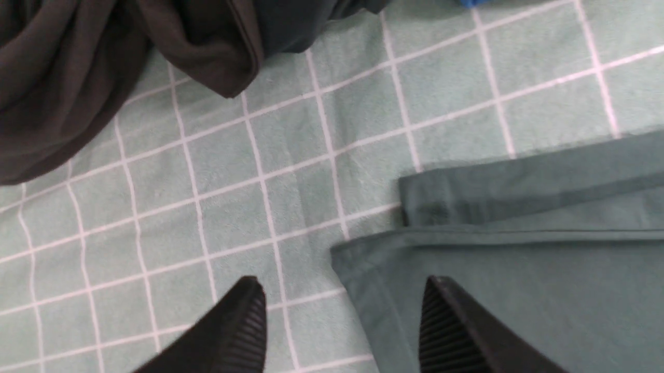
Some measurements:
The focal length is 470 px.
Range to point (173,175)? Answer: about 30.7cm
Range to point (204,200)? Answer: about 29.8cm
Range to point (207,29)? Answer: about 24.7cm
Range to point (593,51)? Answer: about 23.1cm
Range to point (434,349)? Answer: about 10.6cm
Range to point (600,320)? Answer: about 22.4cm
